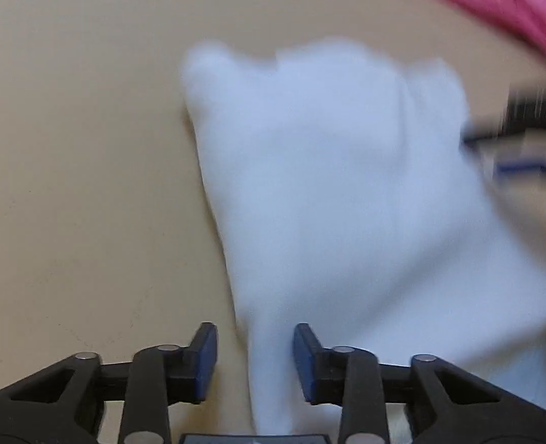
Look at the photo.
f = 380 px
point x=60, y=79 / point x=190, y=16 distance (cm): 21.7
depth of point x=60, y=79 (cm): 36.7
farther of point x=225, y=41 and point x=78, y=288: point x=225, y=41
